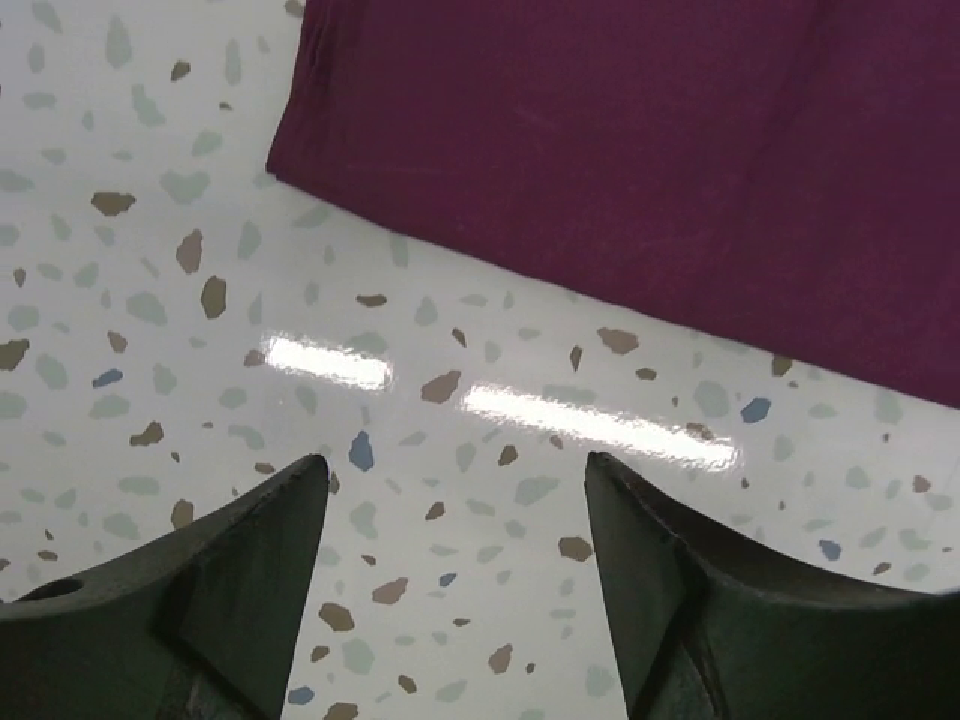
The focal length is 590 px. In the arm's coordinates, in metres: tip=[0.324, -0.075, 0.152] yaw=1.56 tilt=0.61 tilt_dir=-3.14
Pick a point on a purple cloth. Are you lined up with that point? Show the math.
Purple cloth: pixel (731, 168)
Spot straight below the gripper: (471, 350)
Gap right in the picture ~ 0.117 m
Gap up in the picture ~ 0.086 m
Picture right, in the arm's axes = (cos(yaw), sin(yaw)) = (cos(1.56), sin(1.56)) = (0.011, 1.000)
Picture up, in the arm's axes = (-sin(yaw), cos(yaw)) = (-1.000, 0.011)
Move = gap right * picture right + gap up * picture up = 0.117 * (0.011, 1.000) + 0.086 * (-1.000, 0.011) = (-0.085, 0.118) m
Target = tip + move = (0.324, -0.075) + (-0.085, 0.118) = (0.239, 0.043) m
Distance to move = sqrt((-0.085)**2 + 0.118**2) = 0.145 m
Lined up (within 0.02 m)? 0.145 >= 0.02, so no
